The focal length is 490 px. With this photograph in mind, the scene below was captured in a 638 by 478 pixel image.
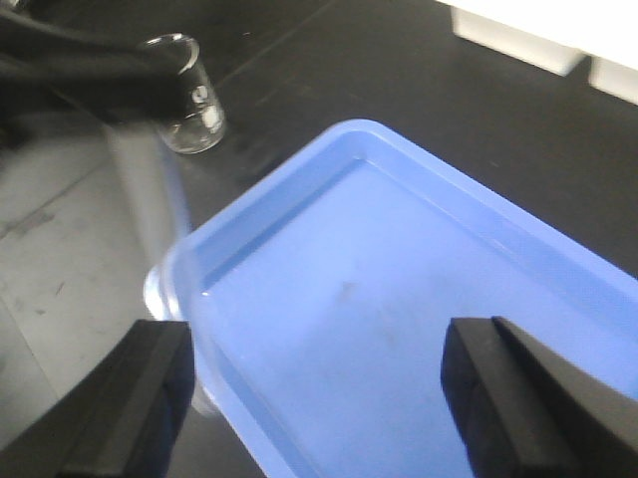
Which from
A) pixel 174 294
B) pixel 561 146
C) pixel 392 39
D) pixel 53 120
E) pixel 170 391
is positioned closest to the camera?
pixel 170 391

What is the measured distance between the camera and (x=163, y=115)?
0.572ft

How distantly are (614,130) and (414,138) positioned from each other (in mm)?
179

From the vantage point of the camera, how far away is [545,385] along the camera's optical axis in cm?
8.5

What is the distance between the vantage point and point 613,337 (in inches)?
13.52

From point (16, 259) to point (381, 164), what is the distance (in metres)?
0.36

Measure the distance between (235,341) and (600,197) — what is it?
321 millimetres

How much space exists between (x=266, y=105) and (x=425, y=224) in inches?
9.56

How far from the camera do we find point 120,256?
461 mm

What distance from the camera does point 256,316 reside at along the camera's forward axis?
39.6cm

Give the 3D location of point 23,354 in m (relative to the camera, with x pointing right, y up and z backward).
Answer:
(-0.248, -0.108, -0.419)

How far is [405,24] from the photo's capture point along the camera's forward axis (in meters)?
0.61

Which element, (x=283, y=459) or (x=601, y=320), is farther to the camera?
(x=601, y=320)

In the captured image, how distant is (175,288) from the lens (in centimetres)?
38.2

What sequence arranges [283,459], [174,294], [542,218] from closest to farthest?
[283,459] → [174,294] → [542,218]

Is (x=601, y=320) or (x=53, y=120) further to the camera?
(x=601, y=320)

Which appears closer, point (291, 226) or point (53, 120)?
point (53, 120)

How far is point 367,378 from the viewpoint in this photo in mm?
352

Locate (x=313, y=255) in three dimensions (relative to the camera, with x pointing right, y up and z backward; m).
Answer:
(-0.005, -0.026, -0.425)

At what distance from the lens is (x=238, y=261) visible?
42.9 cm

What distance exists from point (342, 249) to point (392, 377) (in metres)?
0.12

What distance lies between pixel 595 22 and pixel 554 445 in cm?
46.7

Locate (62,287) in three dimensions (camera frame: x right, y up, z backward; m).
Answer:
(-0.232, -0.056, -0.451)
